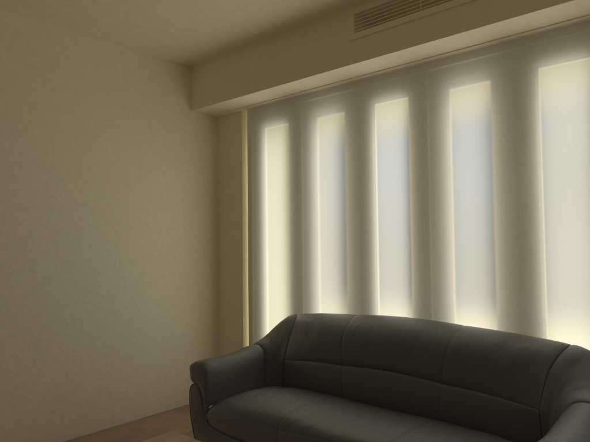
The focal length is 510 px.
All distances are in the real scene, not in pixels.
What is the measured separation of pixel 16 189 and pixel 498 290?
3196mm

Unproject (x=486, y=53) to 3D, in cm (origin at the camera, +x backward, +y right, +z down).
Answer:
(-312, 117, -103)

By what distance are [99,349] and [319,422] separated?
78.8 inches

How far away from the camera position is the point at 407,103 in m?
3.47

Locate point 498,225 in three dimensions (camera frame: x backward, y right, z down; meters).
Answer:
(-3.05, 1.21, 0.03)

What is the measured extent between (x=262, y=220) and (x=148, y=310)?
120 cm

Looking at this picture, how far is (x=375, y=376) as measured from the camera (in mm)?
3074

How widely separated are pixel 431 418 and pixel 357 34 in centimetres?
243

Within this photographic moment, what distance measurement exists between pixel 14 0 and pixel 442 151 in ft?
9.66

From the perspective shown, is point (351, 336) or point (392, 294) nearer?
point (351, 336)

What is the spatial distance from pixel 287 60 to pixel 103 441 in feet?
10.1

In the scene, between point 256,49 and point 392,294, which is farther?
point 256,49

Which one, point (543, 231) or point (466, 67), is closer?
point (543, 231)

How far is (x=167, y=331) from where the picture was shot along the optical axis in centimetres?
434

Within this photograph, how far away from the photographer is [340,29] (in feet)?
11.5

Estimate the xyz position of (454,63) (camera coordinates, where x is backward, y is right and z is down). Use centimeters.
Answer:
(-326, 102, -100)

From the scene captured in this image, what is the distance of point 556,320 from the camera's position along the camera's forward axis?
2.83 meters

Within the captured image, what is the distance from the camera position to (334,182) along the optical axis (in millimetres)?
3866

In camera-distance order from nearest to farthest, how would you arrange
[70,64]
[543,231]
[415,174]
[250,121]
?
[543,231], [415,174], [70,64], [250,121]

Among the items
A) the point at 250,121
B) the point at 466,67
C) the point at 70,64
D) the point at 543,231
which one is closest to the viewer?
the point at 543,231

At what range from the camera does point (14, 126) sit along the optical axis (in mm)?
3480

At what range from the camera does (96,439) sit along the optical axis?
3675 mm

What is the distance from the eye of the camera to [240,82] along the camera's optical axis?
13.7 ft
